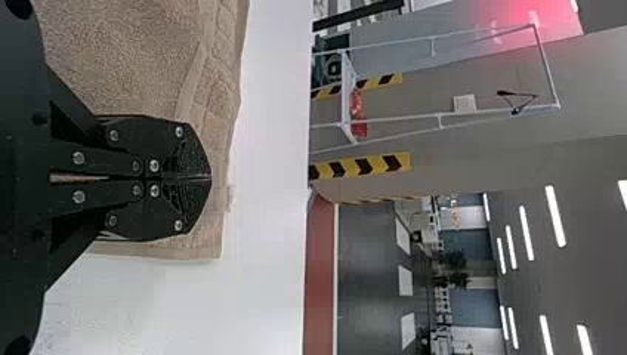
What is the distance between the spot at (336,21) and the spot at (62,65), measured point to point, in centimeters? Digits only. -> 208.5
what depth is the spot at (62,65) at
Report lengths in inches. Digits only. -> 6.8
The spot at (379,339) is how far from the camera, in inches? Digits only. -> 165.2
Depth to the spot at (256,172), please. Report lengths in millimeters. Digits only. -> 342
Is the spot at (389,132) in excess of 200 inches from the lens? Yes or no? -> no
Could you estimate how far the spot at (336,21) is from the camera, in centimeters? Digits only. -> 202.6
